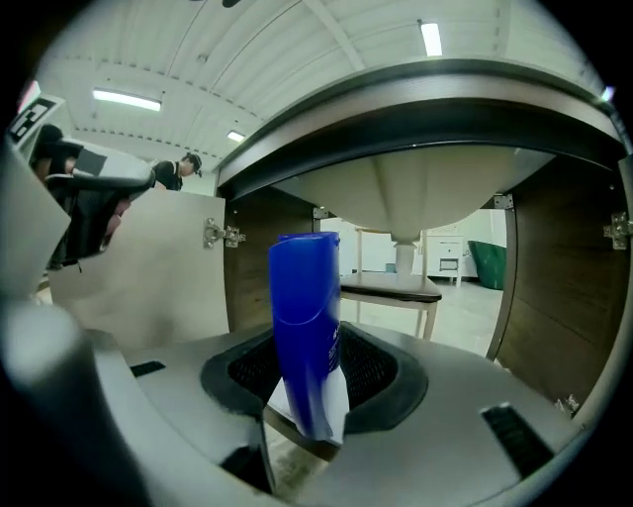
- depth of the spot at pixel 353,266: 278.3cm
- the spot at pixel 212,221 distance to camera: 26.3cm
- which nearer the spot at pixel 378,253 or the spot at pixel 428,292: The spot at pixel 428,292
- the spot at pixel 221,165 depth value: 27.4cm
